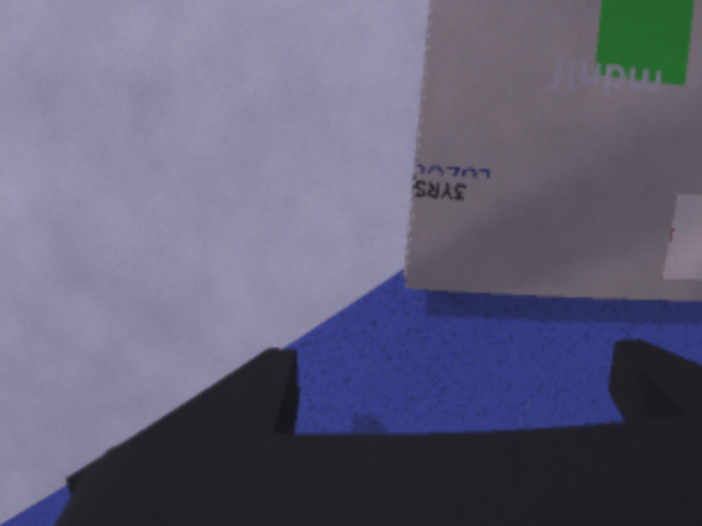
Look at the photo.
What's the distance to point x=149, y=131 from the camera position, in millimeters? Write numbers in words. One hundred seventy-seven millimetres.
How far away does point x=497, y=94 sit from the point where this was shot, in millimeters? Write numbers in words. One hundred sixty-four millimetres.
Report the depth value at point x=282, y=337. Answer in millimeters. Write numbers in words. One hundred ninety-five millimetres.
